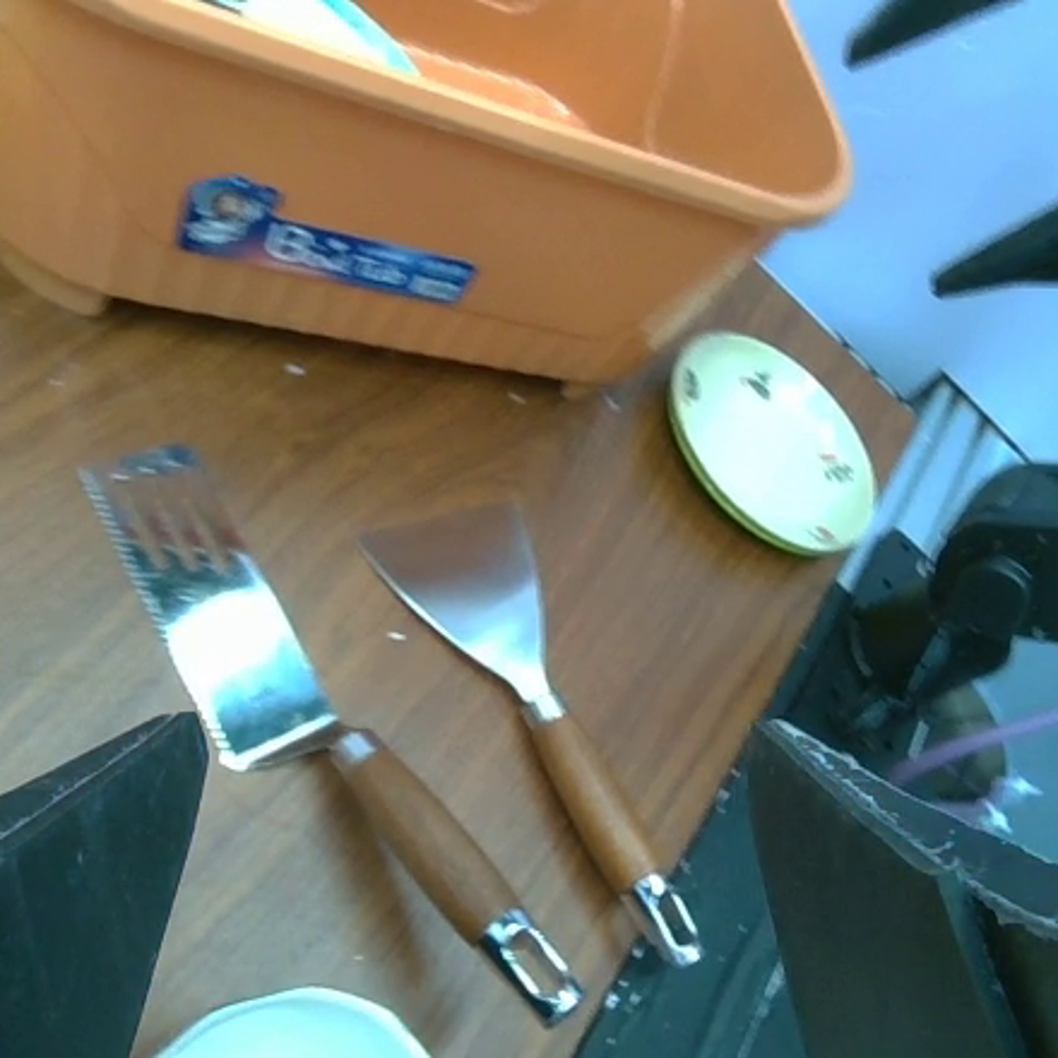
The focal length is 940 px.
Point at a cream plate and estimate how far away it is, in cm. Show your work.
Position in the image: (765, 438)
Edges: (681, 355), (861, 535)
Apparent size = √((861 - 681)² + (535 - 355)²) = 255 px
Real size ≈ 15.2 cm
Distance from the camera = focal length · real size / apparent size = 940 · 15.2 / 255 = 56.0 cm
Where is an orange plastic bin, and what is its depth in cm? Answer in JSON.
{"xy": [532, 205], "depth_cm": 36.3}
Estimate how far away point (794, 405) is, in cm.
60.0
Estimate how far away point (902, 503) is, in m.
0.62
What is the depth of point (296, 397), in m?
0.44
